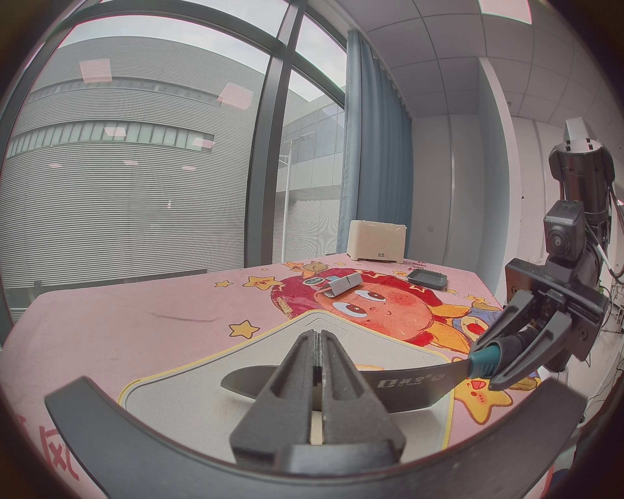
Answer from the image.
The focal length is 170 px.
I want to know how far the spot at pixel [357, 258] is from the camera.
65.7 cm
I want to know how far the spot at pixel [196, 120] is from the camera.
55.2 cm
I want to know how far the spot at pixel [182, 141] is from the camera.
54.3 cm
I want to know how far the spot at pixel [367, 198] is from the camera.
112.2 cm
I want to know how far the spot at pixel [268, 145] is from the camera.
70.2 cm
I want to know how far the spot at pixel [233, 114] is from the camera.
66.7 cm
